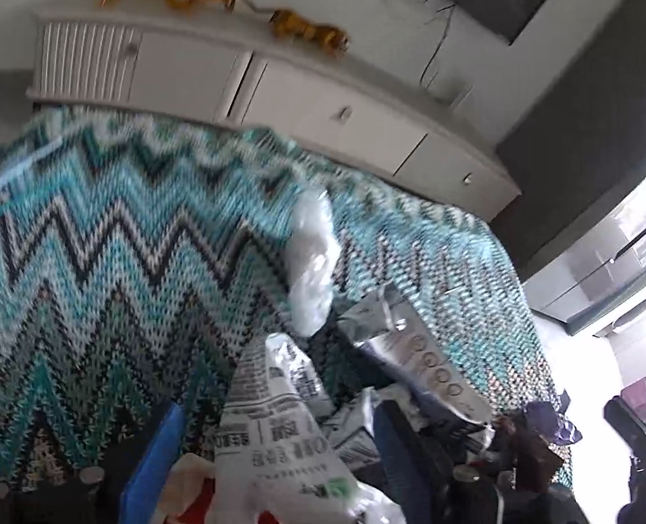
camera range to the white printed wrapper at (284, 442) (cm): 11.0
range to the teal zigzag cloth at (69, 283) (cm): 15.4
the surface at (15, 384) depth value (cm): 10.8
depth of the silver packet at (415, 351) (cm): 22.1
depth to the surface at (518, 94) (cm): 126.5
